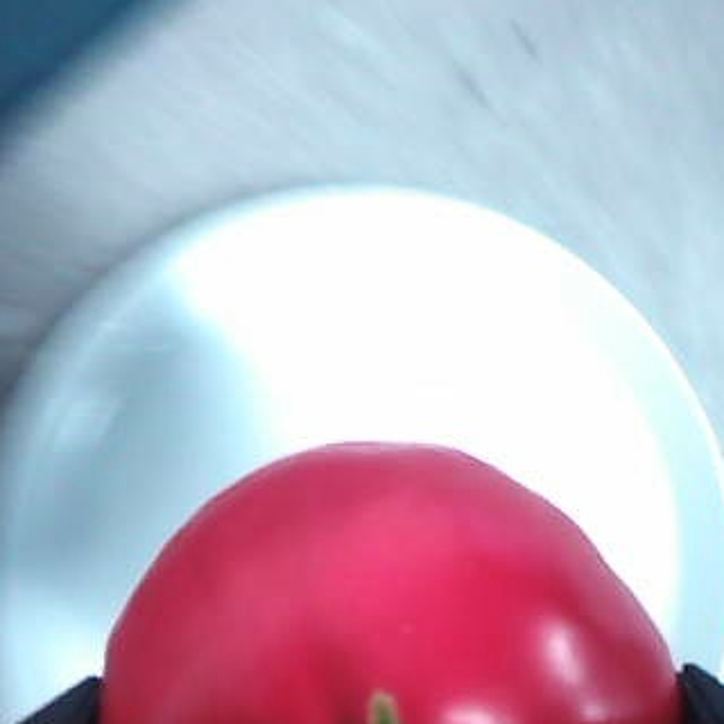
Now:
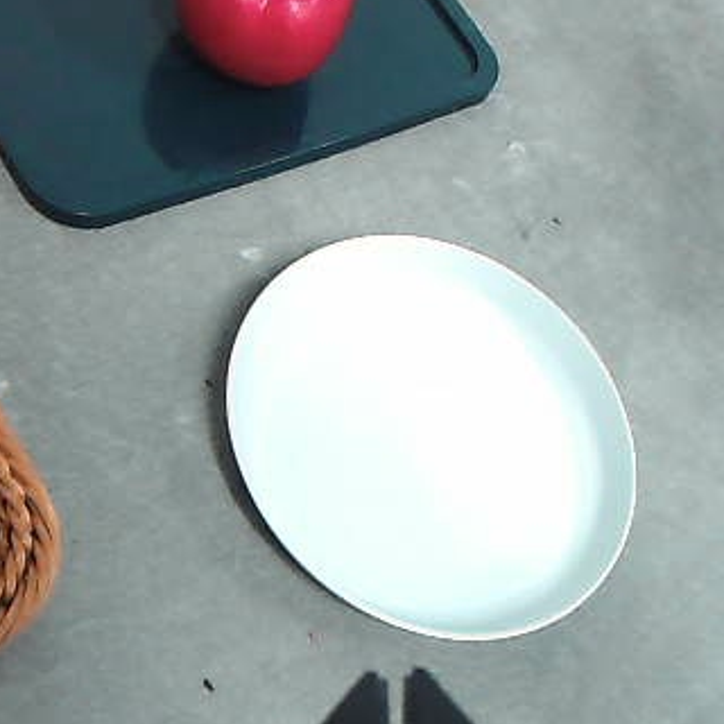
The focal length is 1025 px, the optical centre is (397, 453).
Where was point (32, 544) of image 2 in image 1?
out of view
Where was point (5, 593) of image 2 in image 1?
out of view
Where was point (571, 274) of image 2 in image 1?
[568, 139]
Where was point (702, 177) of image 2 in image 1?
out of view
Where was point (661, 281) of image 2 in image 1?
[719, 92]
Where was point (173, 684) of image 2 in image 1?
out of view
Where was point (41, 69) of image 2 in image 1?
out of view
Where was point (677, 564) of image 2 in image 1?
out of view
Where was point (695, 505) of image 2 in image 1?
out of view
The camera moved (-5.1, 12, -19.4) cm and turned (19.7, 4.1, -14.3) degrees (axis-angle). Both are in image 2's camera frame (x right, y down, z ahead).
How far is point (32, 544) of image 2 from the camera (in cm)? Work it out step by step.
In image 1: out of view, so can't triangulate
Estimated depth ≈ 30.6 cm
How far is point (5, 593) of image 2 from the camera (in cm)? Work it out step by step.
In image 1: out of view, so can't triangulate
Estimated depth ≈ 29.7 cm
